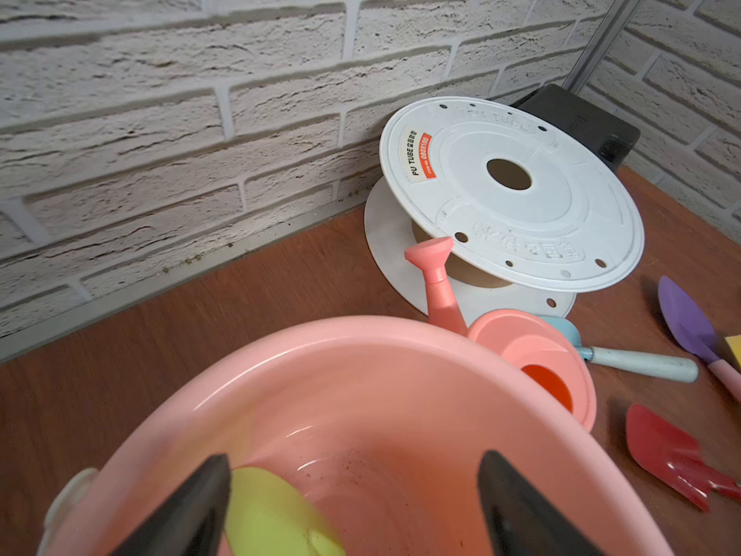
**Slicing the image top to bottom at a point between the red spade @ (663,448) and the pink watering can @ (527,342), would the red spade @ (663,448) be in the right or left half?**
right

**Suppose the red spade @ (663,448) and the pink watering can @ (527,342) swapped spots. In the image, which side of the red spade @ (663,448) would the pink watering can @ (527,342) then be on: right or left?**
right

